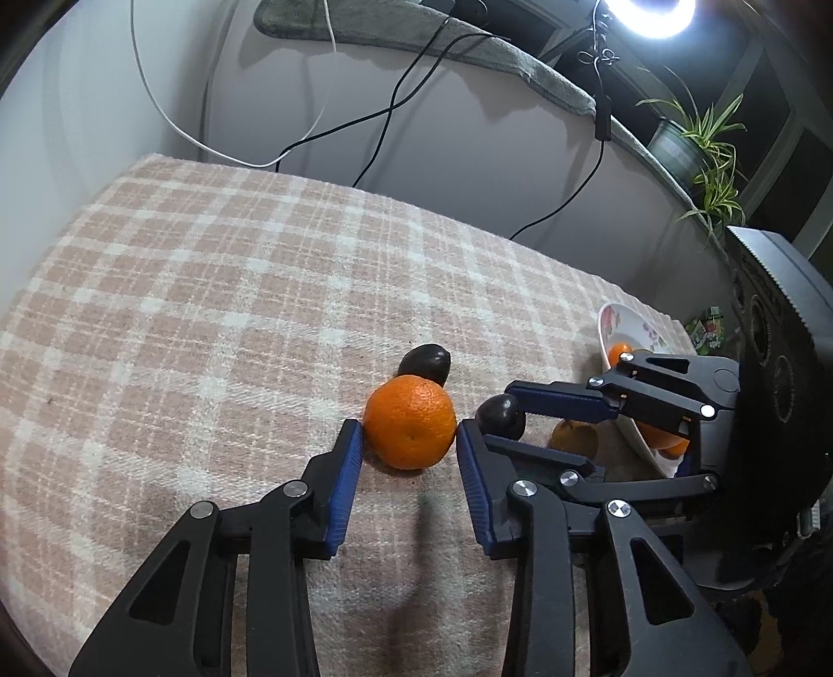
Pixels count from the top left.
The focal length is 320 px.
<question>Set the gripper width for the orange at (409, 419): how wide is it? [mm] Roughly is fine. Just the number.</question>
<answer>34</answer>
